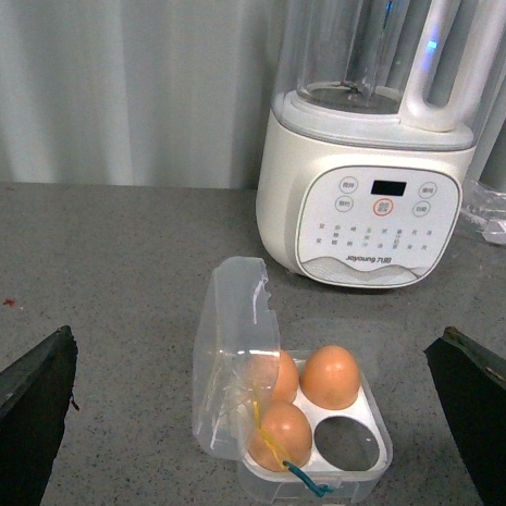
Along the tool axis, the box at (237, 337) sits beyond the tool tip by 8.7 cm.
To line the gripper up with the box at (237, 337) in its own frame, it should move 0.3 cm to the right and 7.5 cm down.
